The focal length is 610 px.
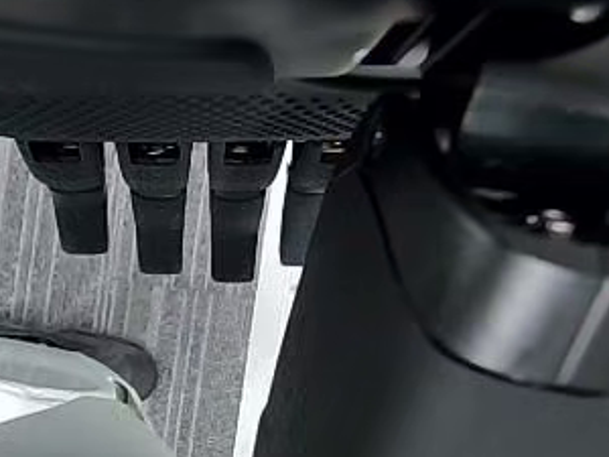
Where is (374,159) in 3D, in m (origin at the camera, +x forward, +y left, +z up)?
(0.067, -0.007, 0.007)

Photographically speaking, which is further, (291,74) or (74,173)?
(74,173)

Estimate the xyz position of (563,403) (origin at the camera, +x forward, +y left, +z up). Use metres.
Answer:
(0.063, -0.024, -0.017)

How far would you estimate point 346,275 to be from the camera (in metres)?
0.07

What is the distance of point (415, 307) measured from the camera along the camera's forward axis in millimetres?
62

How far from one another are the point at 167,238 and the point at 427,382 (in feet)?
0.41

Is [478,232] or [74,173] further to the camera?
[74,173]

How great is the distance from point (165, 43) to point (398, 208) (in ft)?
0.09

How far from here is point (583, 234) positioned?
0.225 feet

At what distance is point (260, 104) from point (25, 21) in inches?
1.39

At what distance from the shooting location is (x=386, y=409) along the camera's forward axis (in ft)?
0.21

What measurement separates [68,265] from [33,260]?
0.107ft

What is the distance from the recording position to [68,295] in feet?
1.87

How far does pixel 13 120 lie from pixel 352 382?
6.1 cm

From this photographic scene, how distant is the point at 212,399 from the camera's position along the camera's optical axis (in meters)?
0.63

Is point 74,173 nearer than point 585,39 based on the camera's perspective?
No

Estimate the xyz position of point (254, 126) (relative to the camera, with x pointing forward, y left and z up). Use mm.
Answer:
(92, 8, 15)

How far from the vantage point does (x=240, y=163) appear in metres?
0.12

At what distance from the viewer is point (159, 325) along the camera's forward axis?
1.993 ft

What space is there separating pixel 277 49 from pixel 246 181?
0.238 ft

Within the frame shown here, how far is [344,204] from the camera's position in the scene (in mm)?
70
